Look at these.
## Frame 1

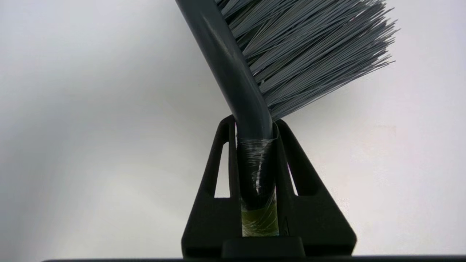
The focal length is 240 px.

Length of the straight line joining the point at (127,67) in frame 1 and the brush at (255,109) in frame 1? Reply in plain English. ~17.9 cm
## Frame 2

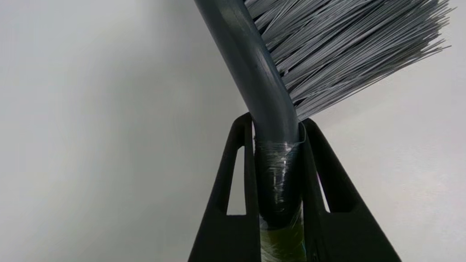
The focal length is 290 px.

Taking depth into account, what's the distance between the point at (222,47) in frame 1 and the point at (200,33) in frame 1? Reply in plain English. Somewhere around 1.2 cm.
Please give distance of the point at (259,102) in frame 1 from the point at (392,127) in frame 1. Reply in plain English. Around 15.3 cm.
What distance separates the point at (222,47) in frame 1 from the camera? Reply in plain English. 10.4 cm, roughly.
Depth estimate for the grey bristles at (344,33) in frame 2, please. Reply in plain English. I'd say 11.5 cm.
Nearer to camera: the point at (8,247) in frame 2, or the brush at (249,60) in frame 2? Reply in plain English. The brush at (249,60) in frame 2 is closest.
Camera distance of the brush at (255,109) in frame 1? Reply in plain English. Roughly 10.6 cm from the viewpoint.
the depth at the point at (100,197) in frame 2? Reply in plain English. Roughly 22.4 cm from the viewpoint.
